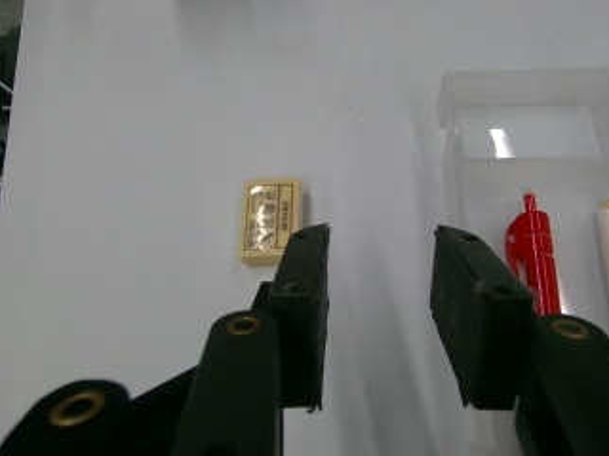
I'd like the distance from the camera to the case at pixel (x=549, y=143). Give it in cm. -> 17
I need to know if the red pen at pixel (x=531, y=253) is closer than 5.8 centimeters to the camera. (Y/N) -> N.
Looking at this photo, would you say point (x=316, y=152) is nearer to the camera than the eraser at pixel (x=271, y=223)? (Y/N) -> N.
What's the depth of point (x=589, y=236) in this frame, in cm? -> 15
Next, the distance between the case at pixel (x=549, y=143) and the red pen at pixel (x=531, y=253). Give it in cm. -> 6
distance from camera to point (x=541, y=234), in cm? -> 14
Check whether the distance from the camera to point (x=248, y=249) exceeds 6.4 centimeters. (Y/N) -> Y.
Give the depth of point (x=566, y=240) relative to the camera. Give it in cm. -> 15
